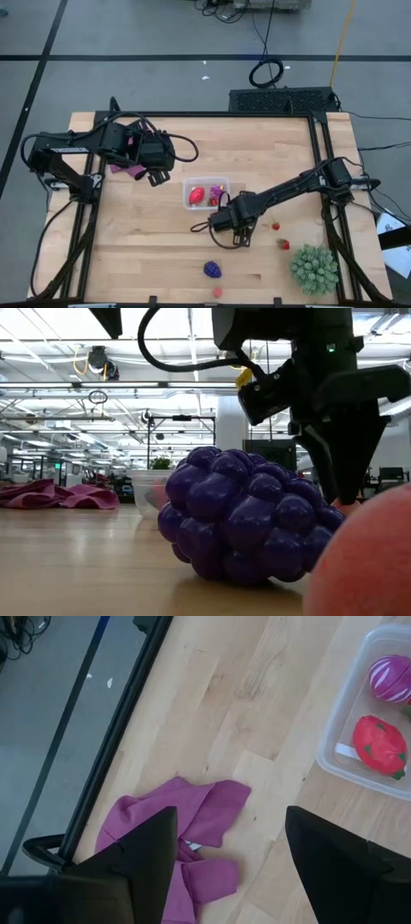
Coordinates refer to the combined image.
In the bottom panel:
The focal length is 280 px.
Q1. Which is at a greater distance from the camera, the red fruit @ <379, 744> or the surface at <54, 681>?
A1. surface at <54, 681>

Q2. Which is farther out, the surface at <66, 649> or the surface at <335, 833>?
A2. surface at <66, 649>

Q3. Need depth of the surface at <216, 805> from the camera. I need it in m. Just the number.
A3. 0.389

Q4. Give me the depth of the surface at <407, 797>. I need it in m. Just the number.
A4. 0.276

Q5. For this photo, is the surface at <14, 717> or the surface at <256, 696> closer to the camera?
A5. surface at <256, 696>

